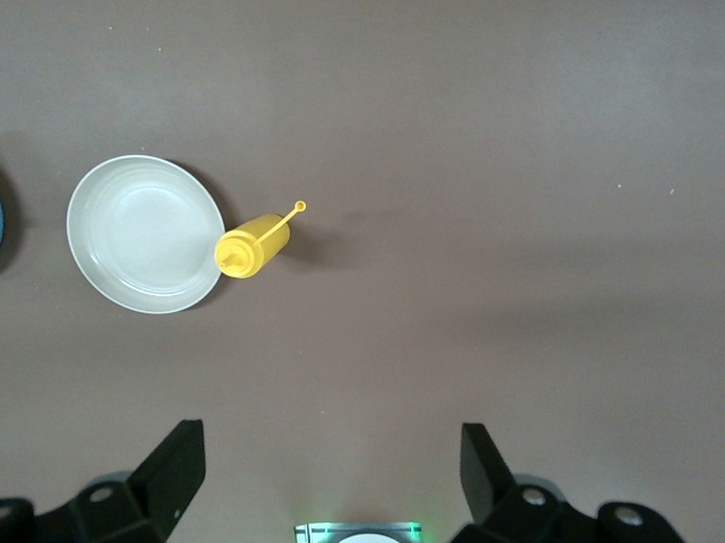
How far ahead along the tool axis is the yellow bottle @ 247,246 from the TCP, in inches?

10.0

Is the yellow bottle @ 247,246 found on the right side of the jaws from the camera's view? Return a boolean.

false

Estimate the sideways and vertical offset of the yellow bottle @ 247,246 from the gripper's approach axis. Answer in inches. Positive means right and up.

(-3.8, 2.2)

